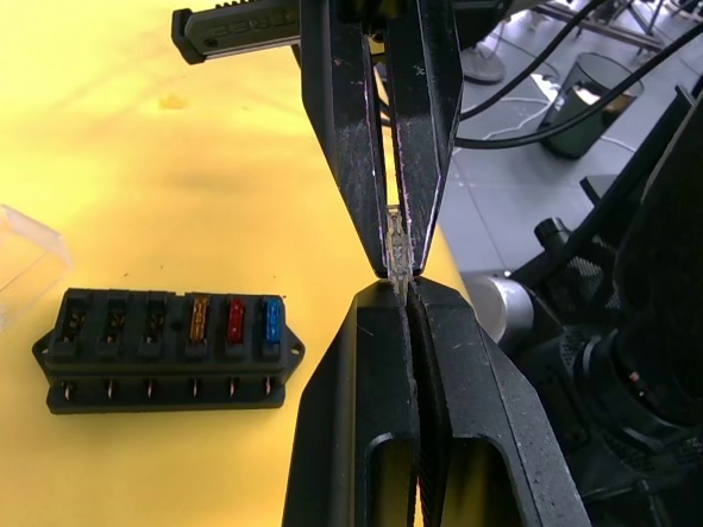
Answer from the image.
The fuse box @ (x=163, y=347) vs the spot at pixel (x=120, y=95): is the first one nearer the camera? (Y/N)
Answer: Y
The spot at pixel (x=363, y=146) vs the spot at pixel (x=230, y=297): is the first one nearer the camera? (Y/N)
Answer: Y
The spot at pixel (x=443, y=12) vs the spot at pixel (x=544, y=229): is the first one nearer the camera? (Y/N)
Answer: Y
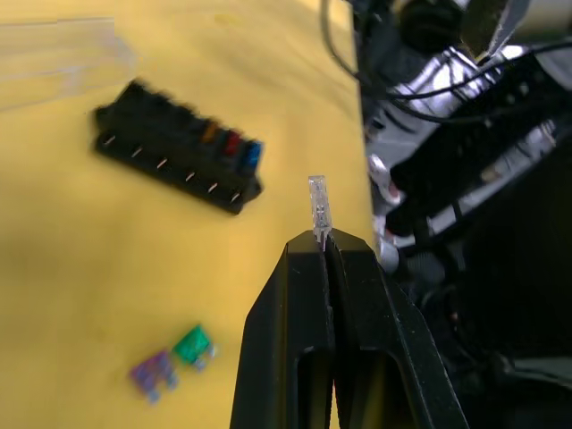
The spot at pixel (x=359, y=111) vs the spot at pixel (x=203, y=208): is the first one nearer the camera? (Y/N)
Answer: N
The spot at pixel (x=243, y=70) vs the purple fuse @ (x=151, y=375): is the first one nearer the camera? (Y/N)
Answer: N
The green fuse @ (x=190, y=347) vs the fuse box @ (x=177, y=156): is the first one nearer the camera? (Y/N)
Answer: Y
